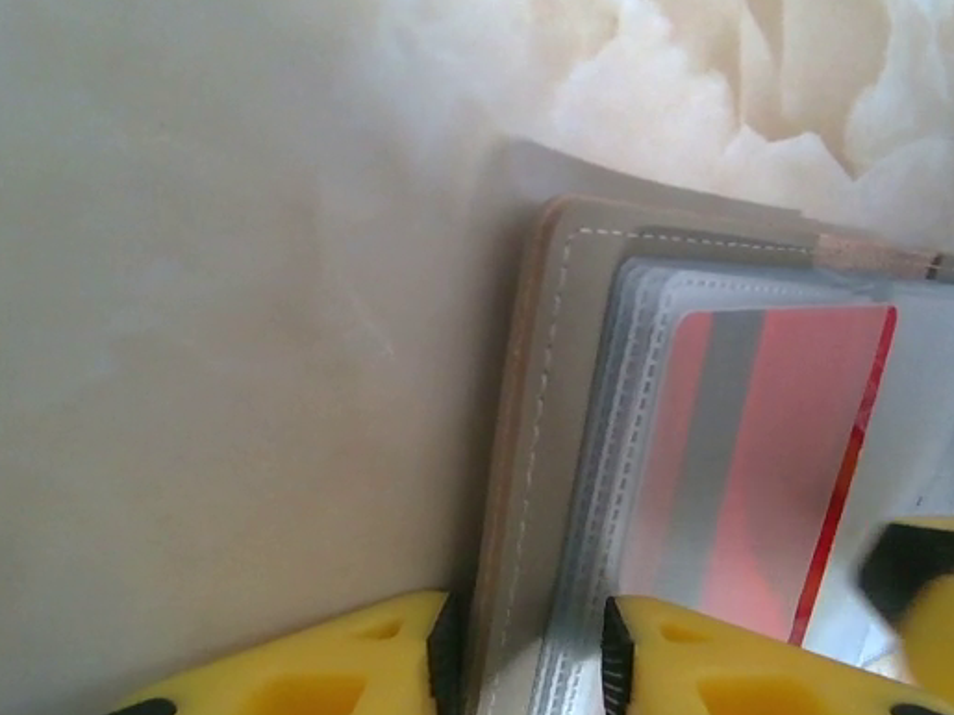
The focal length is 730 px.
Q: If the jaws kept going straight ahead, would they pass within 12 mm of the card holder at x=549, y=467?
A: no
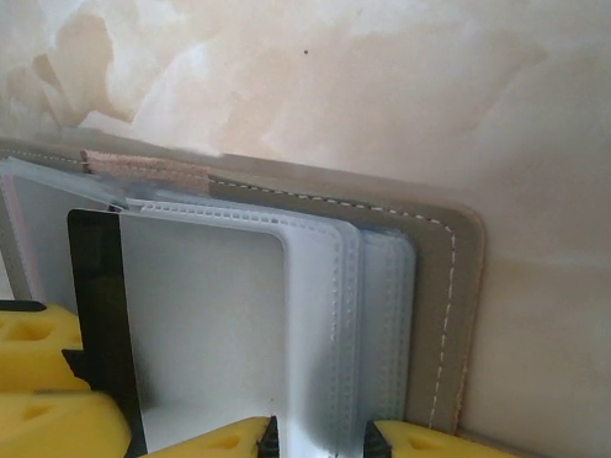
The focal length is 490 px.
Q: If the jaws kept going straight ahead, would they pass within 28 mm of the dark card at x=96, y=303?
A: no
